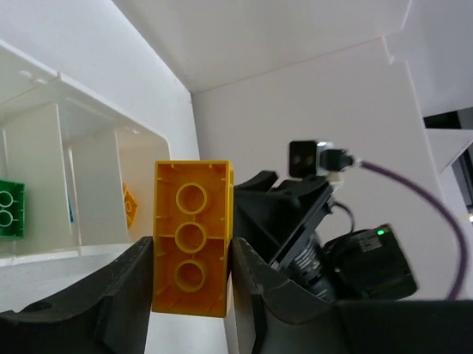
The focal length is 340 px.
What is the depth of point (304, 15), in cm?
71.2
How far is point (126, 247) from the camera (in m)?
0.30
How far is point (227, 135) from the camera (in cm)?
92.9
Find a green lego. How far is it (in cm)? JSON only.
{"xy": [0, 198], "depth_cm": 26.9}
